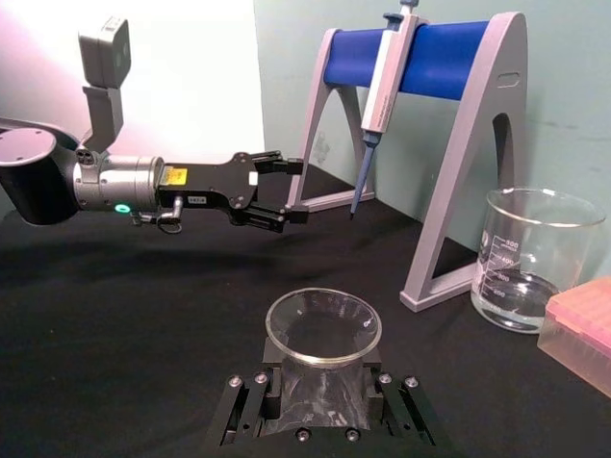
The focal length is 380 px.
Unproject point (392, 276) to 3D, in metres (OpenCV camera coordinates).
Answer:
(0.103, 0.057, 0.450)

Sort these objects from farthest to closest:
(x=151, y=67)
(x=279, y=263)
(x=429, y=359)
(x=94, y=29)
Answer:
1. (x=151, y=67)
2. (x=279, y=263)
3. (x=429, y=359)
4. (x=94, y=29)

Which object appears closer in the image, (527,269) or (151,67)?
(527,269)

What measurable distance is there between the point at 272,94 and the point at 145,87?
0.328m

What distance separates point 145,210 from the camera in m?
0.375

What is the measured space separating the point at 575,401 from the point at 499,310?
0.093 meters

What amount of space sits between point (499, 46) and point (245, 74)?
0.856m

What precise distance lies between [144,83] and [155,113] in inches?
3.06

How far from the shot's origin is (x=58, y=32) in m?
0.854

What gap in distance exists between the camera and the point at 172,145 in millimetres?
1061

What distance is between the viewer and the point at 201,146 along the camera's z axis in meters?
1.092

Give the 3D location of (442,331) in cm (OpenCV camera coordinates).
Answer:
(13.1, 9.8, 36.3)

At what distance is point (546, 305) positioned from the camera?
0.342 meters

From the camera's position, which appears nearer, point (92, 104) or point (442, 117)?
point (92, 104)

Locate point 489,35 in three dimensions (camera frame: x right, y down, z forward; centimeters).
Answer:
(15.2, -16.1, 31.3)

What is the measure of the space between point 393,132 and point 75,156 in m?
0.447

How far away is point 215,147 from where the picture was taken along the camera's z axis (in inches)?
43.63

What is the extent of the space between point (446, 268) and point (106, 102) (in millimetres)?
400

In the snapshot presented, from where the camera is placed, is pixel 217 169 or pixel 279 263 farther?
pixel 279 263

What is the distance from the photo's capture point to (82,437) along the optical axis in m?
0.267

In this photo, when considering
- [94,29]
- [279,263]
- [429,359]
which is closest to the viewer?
[94,29]

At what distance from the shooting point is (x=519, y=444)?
26.0 centimetres

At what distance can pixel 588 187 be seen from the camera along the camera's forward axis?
36.6cm
